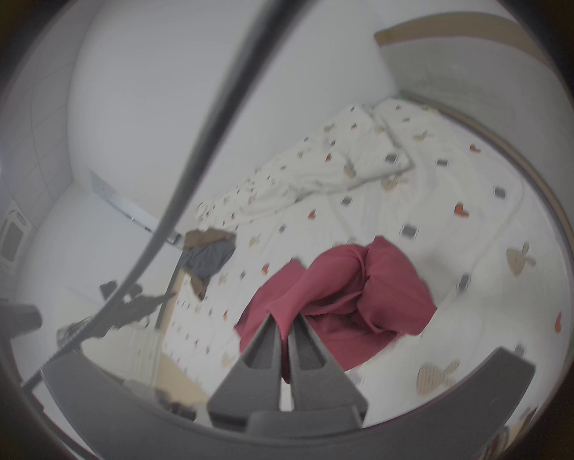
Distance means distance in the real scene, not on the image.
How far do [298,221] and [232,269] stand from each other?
1.321 feet

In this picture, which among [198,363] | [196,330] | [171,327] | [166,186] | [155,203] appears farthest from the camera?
[155,203]

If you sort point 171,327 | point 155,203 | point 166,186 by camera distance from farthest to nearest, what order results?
point 155,203 → point 166,186 → point 171,327

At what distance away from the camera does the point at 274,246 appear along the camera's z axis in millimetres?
612

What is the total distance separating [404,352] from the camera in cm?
19.5

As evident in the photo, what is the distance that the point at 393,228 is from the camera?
1.133 ft

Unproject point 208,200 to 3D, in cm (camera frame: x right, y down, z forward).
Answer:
(-77.5, -29.8, 141.9)

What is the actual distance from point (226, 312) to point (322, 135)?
1.025 metres

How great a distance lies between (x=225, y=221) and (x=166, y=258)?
2870mm

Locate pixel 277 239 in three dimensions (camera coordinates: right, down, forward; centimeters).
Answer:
(-3.5, 3.7, 63.0)

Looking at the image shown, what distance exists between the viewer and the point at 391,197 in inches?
15.45

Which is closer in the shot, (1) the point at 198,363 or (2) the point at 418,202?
(2) the point at 418,202

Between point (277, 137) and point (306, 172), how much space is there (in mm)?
543

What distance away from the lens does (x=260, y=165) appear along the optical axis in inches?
45.45

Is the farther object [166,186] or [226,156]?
[166,186]

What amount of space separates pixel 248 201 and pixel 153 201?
5.282ft

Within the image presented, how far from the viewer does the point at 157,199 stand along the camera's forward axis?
4.989 feet

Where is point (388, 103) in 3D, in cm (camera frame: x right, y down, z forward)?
(61.7, -76.7, 66.3)

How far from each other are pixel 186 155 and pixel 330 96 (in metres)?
1.184

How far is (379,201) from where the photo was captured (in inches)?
16.28

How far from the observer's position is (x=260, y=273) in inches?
22.77

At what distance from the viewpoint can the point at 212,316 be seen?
0.622m
